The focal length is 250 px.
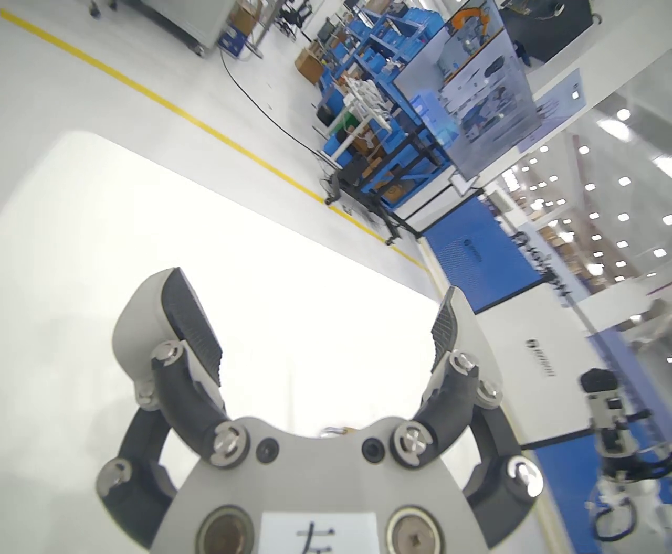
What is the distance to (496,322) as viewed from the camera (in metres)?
2.810

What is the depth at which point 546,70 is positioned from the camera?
2309 mm

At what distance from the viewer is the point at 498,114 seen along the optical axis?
6.763ft

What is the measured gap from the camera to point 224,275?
1.088ft

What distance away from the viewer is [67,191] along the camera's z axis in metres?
0.241

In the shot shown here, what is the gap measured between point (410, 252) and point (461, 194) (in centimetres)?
89.5

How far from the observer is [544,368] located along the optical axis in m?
2.391

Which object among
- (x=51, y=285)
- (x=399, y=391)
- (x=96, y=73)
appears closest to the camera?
(x=51, y=285)

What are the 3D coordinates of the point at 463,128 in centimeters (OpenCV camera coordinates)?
(117.6, -129.5, 210.5)

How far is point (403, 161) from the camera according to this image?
2668mm

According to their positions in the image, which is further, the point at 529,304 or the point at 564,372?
the point at 529,304

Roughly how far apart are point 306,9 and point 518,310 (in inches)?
282.11

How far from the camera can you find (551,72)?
7.445 ft

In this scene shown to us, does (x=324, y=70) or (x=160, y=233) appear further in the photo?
(x=324, y=70)

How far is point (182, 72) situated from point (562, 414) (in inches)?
173.73

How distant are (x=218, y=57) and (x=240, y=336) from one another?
10.498 feet

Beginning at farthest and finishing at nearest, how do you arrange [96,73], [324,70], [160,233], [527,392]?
[324,70]
[527,392]
[96,73]
[160,233]

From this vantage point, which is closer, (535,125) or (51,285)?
(51,285)

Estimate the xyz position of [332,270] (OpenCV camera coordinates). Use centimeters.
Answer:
(1.1, -1.4, 51.6)

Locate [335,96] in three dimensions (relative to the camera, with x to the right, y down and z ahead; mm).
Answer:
(126, -2714, 3664)

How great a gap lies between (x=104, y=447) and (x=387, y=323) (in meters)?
0.495

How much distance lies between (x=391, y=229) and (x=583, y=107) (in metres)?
2.580

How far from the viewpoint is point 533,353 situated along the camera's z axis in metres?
2.490
